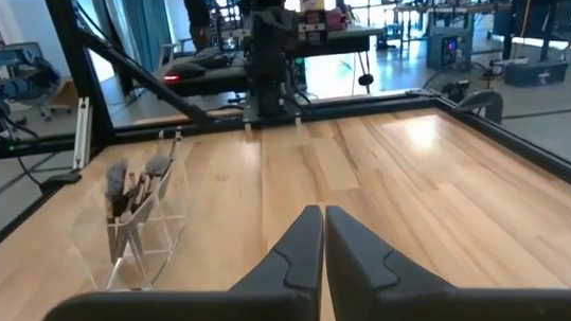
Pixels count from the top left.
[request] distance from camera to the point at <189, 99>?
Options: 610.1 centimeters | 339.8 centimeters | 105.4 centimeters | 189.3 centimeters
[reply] 105.4 centimeters
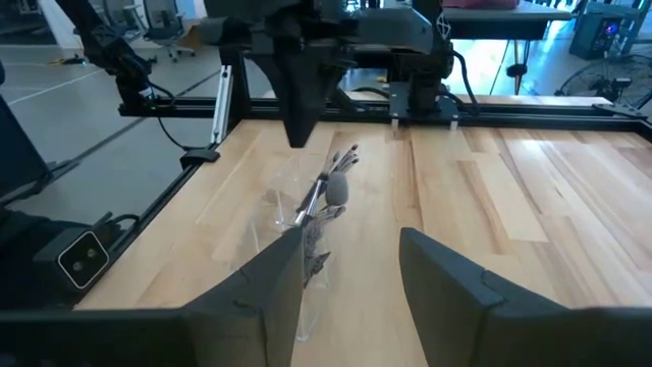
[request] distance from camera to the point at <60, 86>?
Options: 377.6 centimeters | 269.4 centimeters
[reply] 377.6 centimeters
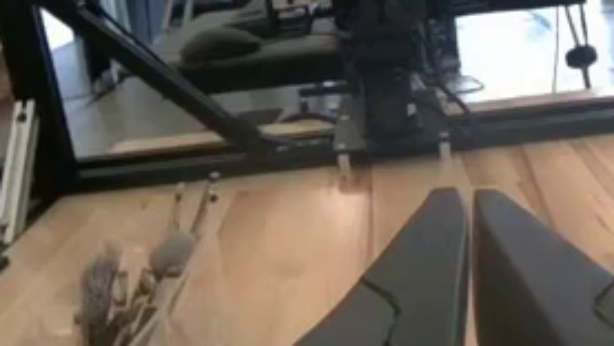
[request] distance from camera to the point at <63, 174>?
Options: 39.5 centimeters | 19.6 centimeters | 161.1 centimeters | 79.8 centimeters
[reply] 79.8 centimeters
